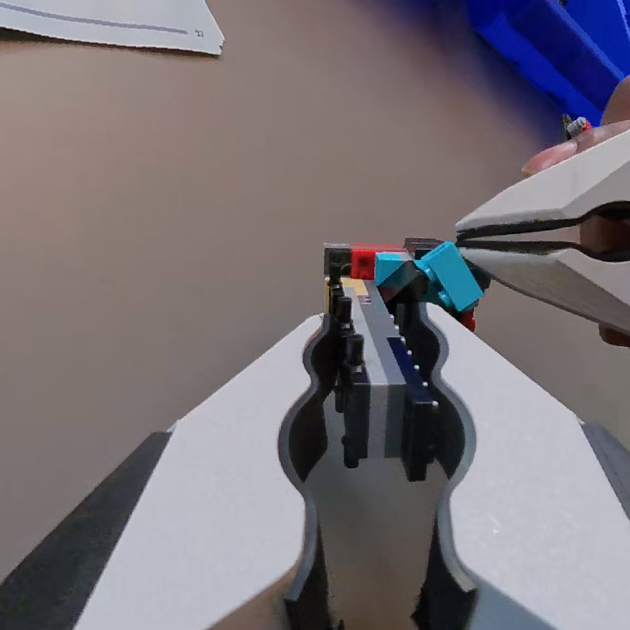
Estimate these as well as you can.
Looking at the surface at (107, 490) and the surface at (109, 317), what sits nearer the lens is the surface at (107, 490).
The straight-line distance between the surface at (109, 317) and the surface at (152, 468) is 77 mm.
The camera is separated from the surface at (329, 143) by 248 mm.
The camera is separated from the surface at (152, 468) by 88 mm.
The surface at (479, 292) has a depth from the camera of 149 mm.
Looking through the camera, the surface at (58, 429) is about 138 mm away.
